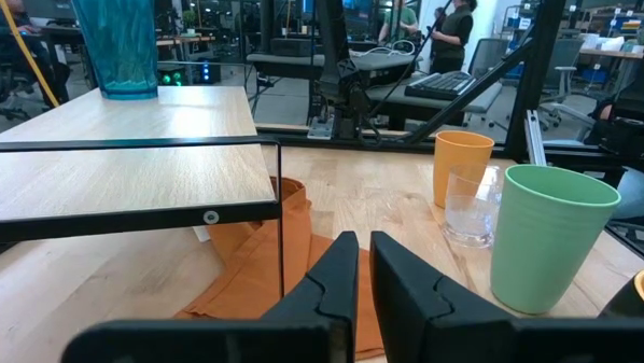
### Can you tell if the surface at [29, 281] is more than 240 mm away from the camera? Reply YES or NO.
YES.

### how far the surface at [71, 269] from the surface at [29, 281]
In mm, please. Just the number.
33

### Check whether the distance from the camera to the surface at [532, 305] exceeds 500 mm. Reply YES or NO.
NO.

### What depth does the camera see the surface at [109, 182] at in mm? Just the number.
207

